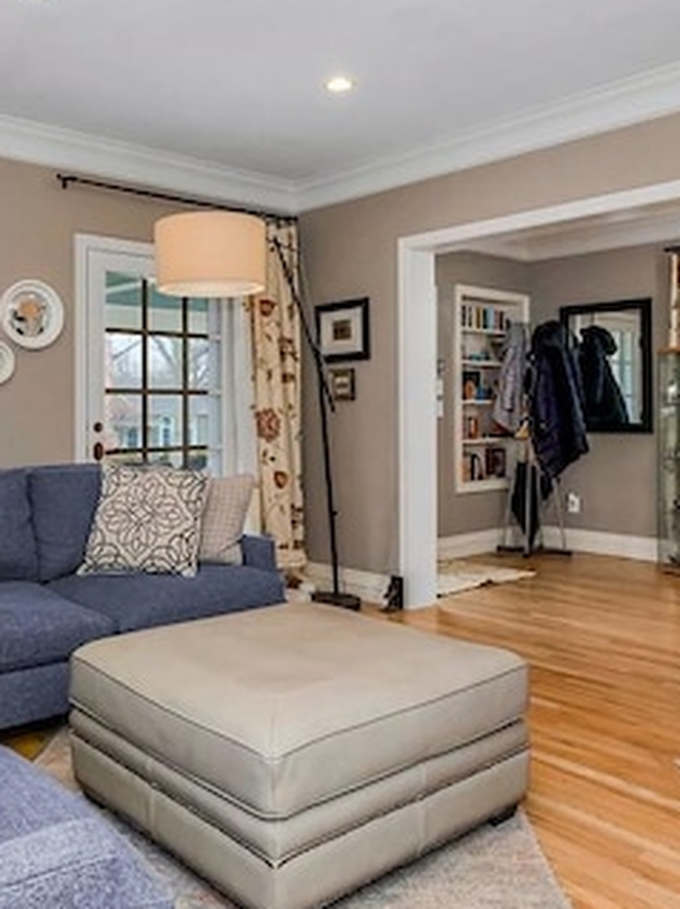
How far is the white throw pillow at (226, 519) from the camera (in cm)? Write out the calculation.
Edges: (233, 474), (218, 564)
True span ≈ 38.0 cm
Apparent span = √((233 − 218)² + (564 − 474)²) = 91 px
Focal length ≈ 860 px
Depth = focal length × true span ÷ apparent span = 860 × 38.0 ÷ 91 = 359.1 cm
